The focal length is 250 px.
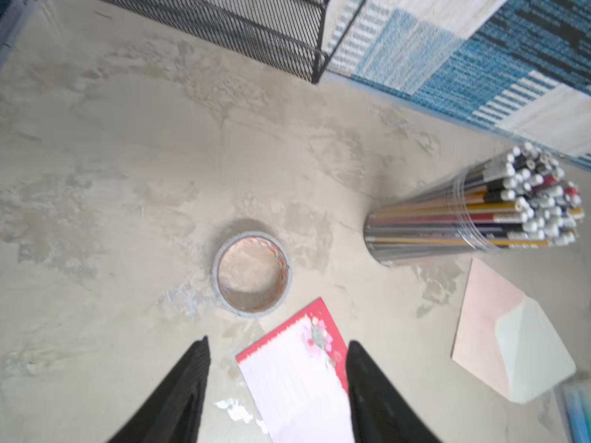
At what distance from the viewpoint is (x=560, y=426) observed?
1.349ft

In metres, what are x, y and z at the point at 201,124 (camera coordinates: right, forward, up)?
(-0.127, 0.321, 0.123)

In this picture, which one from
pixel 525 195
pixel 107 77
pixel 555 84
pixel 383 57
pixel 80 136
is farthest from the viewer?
pixel 555 84

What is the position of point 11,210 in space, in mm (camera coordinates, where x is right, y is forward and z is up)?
(-289, 229, 10)

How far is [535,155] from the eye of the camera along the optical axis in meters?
0.218

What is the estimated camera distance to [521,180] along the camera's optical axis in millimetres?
206

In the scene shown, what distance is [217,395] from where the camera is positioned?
259mm

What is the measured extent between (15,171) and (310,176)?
33.9 centimetres

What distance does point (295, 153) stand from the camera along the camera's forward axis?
361 mm

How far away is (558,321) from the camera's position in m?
0.466

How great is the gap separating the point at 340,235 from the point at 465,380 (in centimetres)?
25.7

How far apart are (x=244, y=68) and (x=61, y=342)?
1.262 feet

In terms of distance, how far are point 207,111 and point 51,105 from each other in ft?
0.575

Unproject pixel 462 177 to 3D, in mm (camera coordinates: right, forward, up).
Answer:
(155, 245, 39)

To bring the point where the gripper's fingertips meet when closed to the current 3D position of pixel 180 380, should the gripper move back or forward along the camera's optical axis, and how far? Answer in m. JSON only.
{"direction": "back", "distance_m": 0.023}

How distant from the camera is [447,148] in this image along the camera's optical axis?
0.477 meters

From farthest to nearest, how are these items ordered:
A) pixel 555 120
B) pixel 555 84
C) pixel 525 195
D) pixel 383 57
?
pixel 555 120 > pixel 555 84 > pixel 383 57 > pixel 525 195

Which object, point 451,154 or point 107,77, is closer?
point 107,77

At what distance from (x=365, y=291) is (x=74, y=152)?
0.390 meters

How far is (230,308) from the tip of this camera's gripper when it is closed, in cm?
17.9

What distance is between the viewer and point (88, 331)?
0.758 feet

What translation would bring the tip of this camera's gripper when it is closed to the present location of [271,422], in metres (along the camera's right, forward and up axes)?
(-0.018, 0.177, -0.154)

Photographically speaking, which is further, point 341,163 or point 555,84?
point 555,84

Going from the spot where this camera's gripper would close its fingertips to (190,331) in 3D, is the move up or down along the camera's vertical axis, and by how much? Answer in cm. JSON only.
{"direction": "down", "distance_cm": 6.2}

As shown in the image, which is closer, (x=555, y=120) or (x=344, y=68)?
(x=344, y=68)

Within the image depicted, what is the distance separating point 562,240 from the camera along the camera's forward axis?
0.685ft

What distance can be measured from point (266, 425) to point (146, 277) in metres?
0.196
